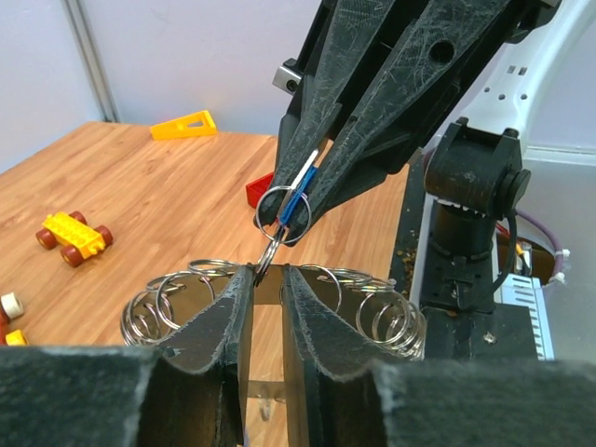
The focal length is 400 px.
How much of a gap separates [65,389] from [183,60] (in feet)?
2.84

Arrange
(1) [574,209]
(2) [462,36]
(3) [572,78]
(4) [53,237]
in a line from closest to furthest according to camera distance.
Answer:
(2) [462,36] → (4) [53,237] → (1) [574,209] → (3) [572,78]

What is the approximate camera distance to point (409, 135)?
0.17 meters

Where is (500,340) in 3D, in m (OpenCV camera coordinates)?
(0.188, 0.109, 0.383)

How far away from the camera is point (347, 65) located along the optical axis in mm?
137

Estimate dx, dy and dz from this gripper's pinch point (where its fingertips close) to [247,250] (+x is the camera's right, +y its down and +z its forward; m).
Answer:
(-0.053, 0.016, 0.353)

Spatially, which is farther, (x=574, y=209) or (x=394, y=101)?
(x=574, y=209)

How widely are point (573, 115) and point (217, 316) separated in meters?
0.73

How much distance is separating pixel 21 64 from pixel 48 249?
1.392ft

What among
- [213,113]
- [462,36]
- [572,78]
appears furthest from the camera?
[213,113]

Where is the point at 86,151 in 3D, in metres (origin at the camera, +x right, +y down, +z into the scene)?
(-0.412, -0.140, 0.755)

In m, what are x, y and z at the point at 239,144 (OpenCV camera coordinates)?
(-0.109, -0.146, 0.745)

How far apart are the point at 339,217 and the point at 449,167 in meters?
0.18

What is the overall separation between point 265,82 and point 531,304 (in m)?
0.58

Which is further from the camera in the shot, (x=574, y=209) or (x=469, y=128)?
(x=574, y=209)

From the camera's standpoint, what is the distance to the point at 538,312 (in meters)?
0.41

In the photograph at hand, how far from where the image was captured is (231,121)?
84.7 centimetres

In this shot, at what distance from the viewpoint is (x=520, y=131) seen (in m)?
0.39

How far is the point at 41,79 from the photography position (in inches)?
29.80

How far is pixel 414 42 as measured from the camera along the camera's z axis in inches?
5.32

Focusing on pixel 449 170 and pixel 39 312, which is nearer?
pixel 449 170

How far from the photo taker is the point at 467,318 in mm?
405

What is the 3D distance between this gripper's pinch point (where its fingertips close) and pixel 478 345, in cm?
30.5

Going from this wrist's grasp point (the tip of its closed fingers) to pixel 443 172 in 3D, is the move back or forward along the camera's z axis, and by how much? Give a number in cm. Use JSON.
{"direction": "forward", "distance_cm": 25.4}

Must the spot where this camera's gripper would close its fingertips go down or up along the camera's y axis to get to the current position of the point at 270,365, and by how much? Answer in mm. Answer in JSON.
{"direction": "down", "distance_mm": 113}

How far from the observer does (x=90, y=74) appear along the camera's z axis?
860 mm

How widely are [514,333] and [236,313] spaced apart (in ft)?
1.23
